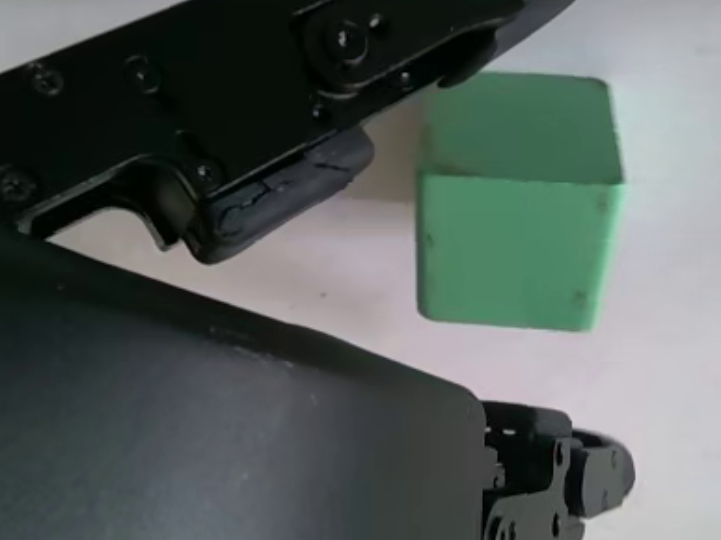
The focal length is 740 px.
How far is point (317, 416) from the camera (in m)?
0.073
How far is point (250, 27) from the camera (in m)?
0.086
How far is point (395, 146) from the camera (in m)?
0.217
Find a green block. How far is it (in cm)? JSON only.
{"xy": [516, 166], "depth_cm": 16.1}
